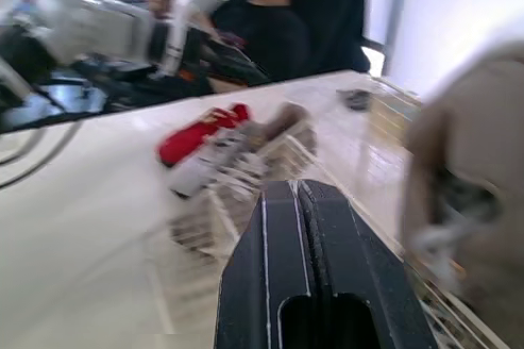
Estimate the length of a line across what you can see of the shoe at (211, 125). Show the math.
Physical span ≈ 15.9 cm
Edges: (159, 158), (246, 105)
Span in the image = √((246 − 159)² + (158 − 105)²) = 102 px
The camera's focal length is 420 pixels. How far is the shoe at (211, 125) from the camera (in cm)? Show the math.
Depth = focal length × physical span ÷ span in the image = 420 × 15.9 ÷ 102 = 65.5 cm
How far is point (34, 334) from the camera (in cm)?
39.3
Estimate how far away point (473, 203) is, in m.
0.190
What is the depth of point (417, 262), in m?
0.218
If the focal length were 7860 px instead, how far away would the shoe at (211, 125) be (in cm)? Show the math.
Depth = focal length × physical span ÷ span in the image = 7860 × 15.9 ÷ 102 = 1225.2 cm
